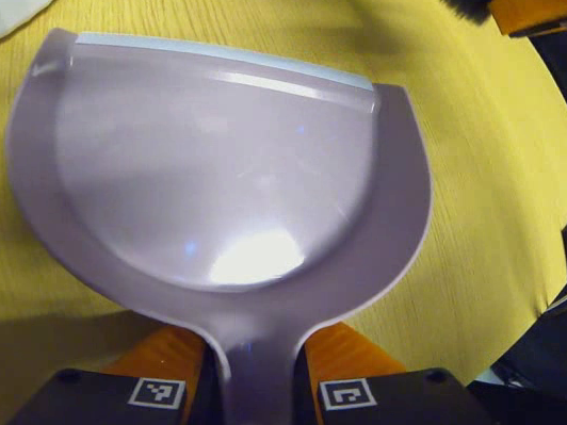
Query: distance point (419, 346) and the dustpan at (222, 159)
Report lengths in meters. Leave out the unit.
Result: 0.192
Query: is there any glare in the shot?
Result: yeah, a bright white patch on the shiny pan
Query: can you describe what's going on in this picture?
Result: a gripper with orange and black fingers is at the bottom of the view, with a greyish-purple dustpan right in front of it. they're over a yellowish wooden table with a curved edge. there's something white in the top left corner and something orange with dark bristles at the top right.
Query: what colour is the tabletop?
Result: the tabletop is a yellowish wood colour.
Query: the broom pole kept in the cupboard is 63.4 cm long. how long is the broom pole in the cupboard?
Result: 63.4 cm
